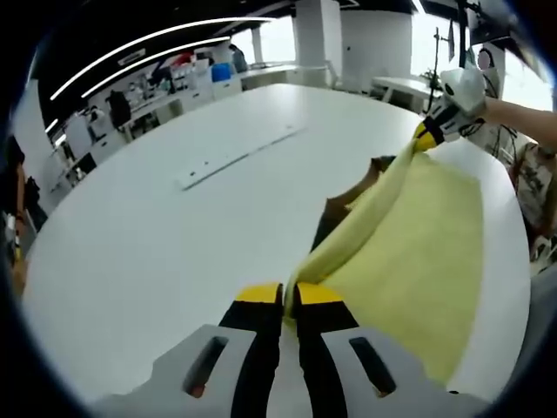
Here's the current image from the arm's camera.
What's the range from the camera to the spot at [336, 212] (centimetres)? Depth: 19.9 cm.
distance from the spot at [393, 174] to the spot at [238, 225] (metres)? 0.201 m or so.
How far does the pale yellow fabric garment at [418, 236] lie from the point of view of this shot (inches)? I'd estimate 6.1 in.
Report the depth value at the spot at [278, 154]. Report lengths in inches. 12.0 in.
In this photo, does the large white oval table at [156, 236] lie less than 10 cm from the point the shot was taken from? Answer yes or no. no
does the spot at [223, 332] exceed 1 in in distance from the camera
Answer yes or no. yes
